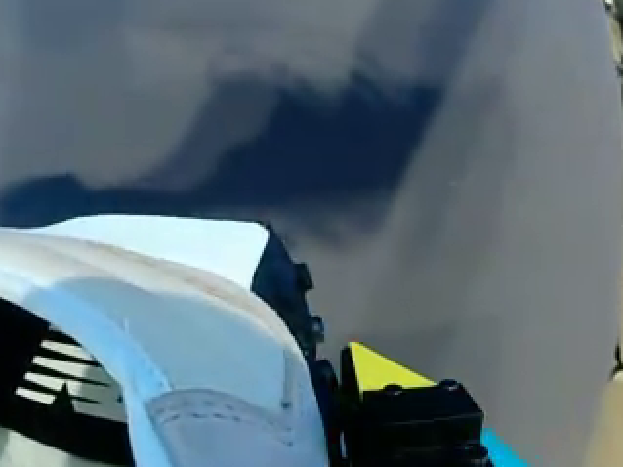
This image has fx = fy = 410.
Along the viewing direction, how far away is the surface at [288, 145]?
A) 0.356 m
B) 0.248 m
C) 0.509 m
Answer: A
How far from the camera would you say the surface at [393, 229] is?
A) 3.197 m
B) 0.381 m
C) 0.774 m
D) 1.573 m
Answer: B
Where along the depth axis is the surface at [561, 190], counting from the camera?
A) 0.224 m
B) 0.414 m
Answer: B
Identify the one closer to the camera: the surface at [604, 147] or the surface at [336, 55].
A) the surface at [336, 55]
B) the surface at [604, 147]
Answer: A
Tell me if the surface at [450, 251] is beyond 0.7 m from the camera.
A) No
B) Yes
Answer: A
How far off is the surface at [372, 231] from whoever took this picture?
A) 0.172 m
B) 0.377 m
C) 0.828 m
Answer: B
